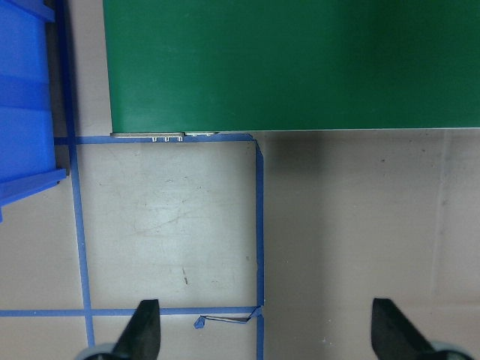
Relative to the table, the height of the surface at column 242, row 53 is seventy millimetres.
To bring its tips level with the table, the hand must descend three hundred two millimetres.
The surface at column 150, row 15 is seventy millimetres above the table.
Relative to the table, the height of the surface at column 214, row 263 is zero millimetres.
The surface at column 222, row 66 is seventy millimetres above the table.
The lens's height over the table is four hundred fifty millimetres.
